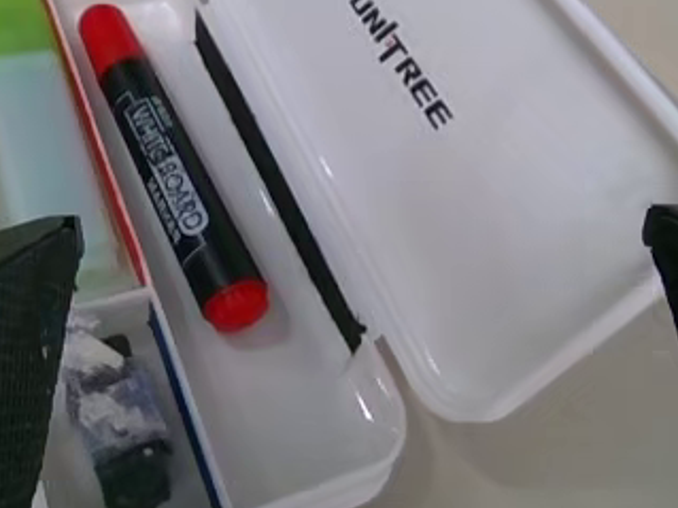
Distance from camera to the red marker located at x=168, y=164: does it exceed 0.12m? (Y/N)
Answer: Y
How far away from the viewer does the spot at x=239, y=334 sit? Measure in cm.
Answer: 22.4cm
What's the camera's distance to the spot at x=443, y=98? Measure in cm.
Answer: 21.5cm
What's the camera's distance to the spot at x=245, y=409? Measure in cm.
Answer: 21.3cm
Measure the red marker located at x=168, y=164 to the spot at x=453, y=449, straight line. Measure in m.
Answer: 0.106m
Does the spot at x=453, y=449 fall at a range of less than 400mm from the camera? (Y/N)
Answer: Y
